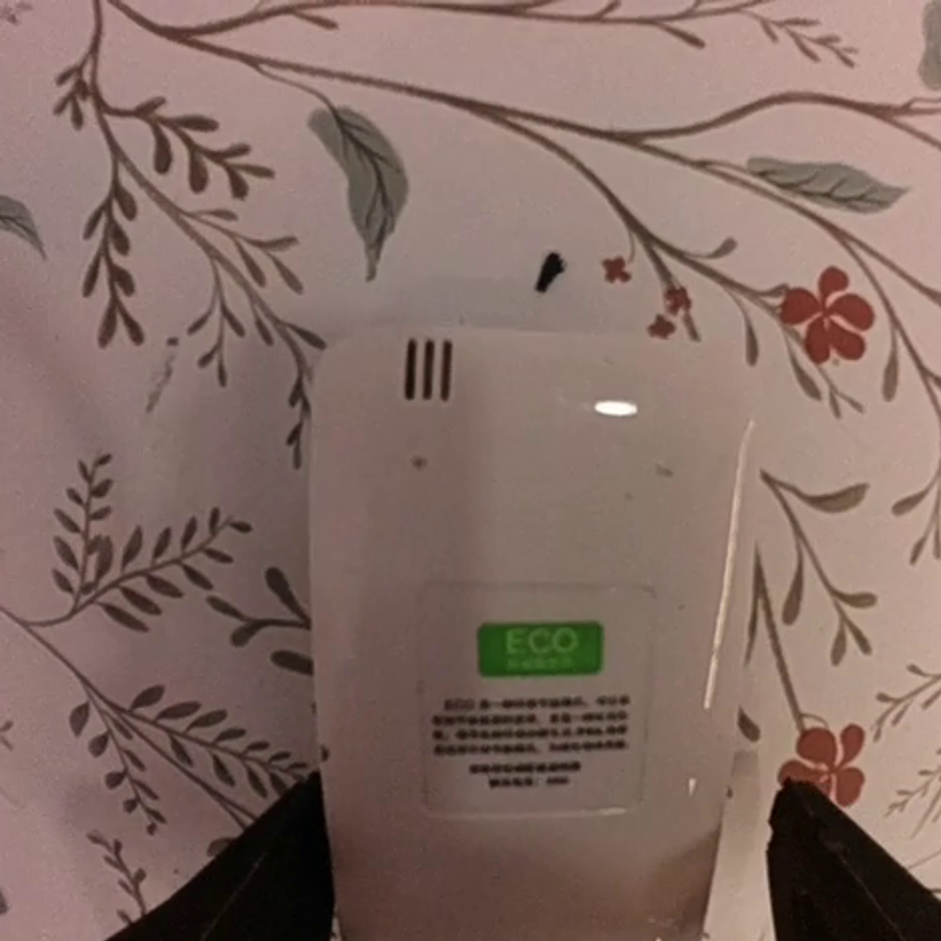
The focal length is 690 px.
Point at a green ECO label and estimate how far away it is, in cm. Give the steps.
Location: (527, 644)
Edge pixels: (479, 649), (604, 649)
Span in pixels = 604 - 479 = 125 px
Physical span ≈ 1.5 cm
Distance from the camera = focal length · physical span / span in pixels = 690 · 1.5 / 125 = 8.3 cm
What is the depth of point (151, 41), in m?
0.084
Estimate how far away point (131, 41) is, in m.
0.083
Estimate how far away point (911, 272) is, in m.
0.100
